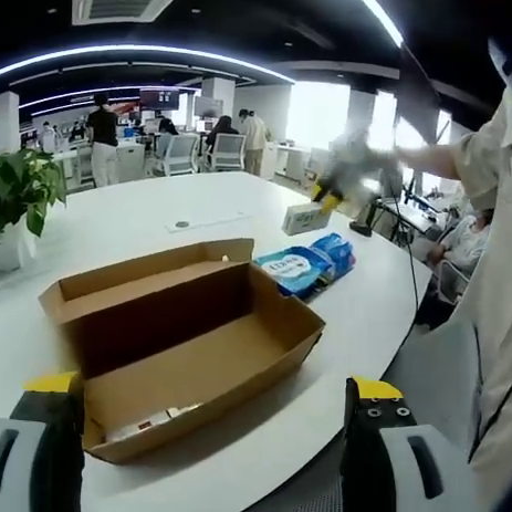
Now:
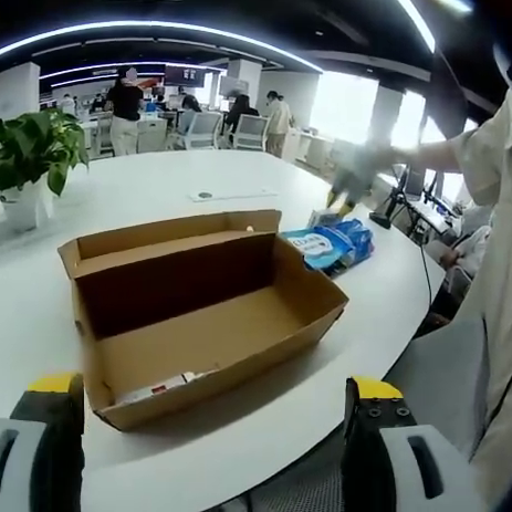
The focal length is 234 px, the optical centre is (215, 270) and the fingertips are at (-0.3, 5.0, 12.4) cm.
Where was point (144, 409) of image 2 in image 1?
[132, 446]
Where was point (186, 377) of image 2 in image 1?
[170, 413]
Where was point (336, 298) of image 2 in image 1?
[313, 323]
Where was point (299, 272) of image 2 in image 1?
[275, 300]
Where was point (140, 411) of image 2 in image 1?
[129, 448]
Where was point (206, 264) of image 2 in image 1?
[182, 301]
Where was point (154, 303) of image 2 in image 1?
[136, 341]
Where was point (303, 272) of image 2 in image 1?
[279, 300]
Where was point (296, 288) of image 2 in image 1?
[274, 315]
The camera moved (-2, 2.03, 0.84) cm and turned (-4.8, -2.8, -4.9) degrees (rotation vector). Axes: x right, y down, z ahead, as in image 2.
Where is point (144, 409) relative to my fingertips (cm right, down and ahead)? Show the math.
In image 1: (132, 446)
Lens distortion: too large to triangulate
Depth by eye ~ 16.7 cm
Right of the camera ~ -6.1 cm
Down from the camera ~ 11.8 cm
From the fingertips = (right, down, depth) - fingertips = (-6.1, 11.8, 16.7) - (-0.3, 5.0, 12.4) = (-5.8, 6.8, 4.3) cm
If I closed now, would that point be between the fingertips? no
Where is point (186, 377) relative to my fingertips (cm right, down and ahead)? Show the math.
In image 1: (170, 413)
Lens distortion: too large to triangulate
Depth by eye ~ 22.1 cm
Right of the camera ~ -2.9 cm
Down from the camera ~ 11.0 cm
From the fingertips = (right, down, depth) - fingertips = (-2.9, 11.0, 22.1) - (-0.3, 5.0, 12.4) = (-2.6, 6.0, 9.7) cm
If I closed now, would that point be between the fingertips? no
